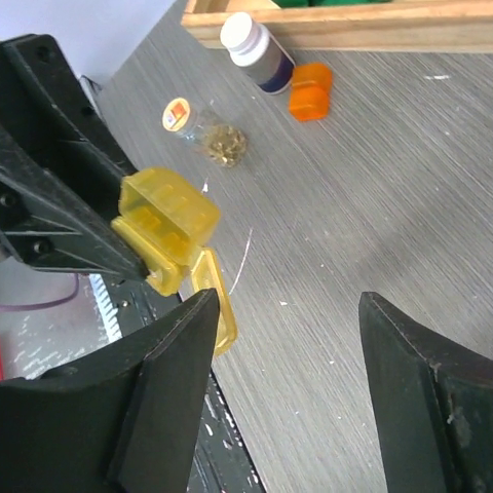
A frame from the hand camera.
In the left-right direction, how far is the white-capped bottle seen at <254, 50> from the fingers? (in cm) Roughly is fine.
Left by 4 centimeters.
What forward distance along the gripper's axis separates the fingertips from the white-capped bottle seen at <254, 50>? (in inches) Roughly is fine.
14 inches.
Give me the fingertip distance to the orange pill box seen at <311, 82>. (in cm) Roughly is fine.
35 centimeters.
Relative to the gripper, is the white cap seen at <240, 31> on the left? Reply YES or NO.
YES.
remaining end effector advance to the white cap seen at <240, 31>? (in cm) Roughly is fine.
35 centimeters.
